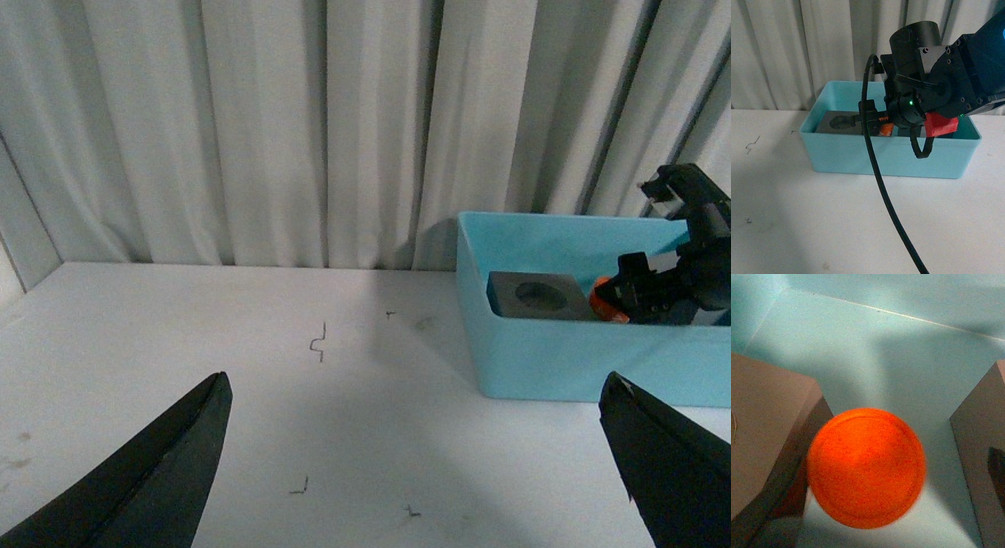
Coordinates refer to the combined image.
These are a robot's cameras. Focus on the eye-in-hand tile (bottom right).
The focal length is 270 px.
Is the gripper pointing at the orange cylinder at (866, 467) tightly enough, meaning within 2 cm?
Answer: yes
